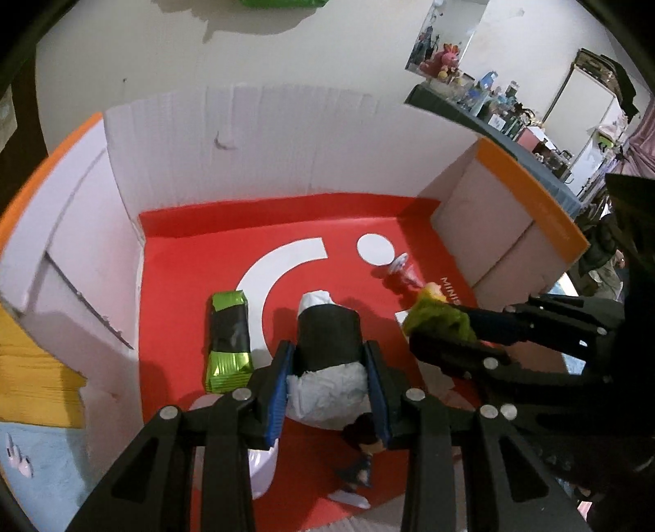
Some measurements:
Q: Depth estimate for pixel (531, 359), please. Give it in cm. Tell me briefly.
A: Pixel (531, 359) is at a depth of 14.3 cm.
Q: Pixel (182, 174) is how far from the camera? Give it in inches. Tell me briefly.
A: Pixel (182, 174) is at a depth of 5.0 in.
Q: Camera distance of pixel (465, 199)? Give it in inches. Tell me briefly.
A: The camera sees pixel (465, 199) at a depth of 7.7 in.
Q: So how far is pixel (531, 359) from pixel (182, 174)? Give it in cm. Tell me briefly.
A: The real-world distance between pixel (531, 359) and pixel (182, 174) is approximately 28.3 cm.
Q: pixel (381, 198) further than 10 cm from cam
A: Yes.
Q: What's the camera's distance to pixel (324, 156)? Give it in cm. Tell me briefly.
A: Pixel (324, 156) lies at roughly 15.5 cm from the camera.
